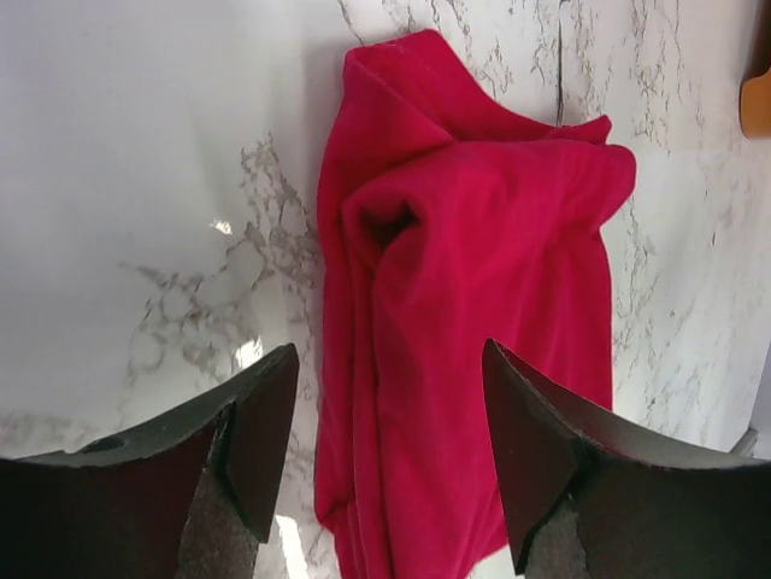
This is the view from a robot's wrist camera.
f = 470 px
[INFO] distance from camera to the cloth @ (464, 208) (centimeters): 15.2
[INFO] the cloth sideways correction (centimeters): 2.5 to the right
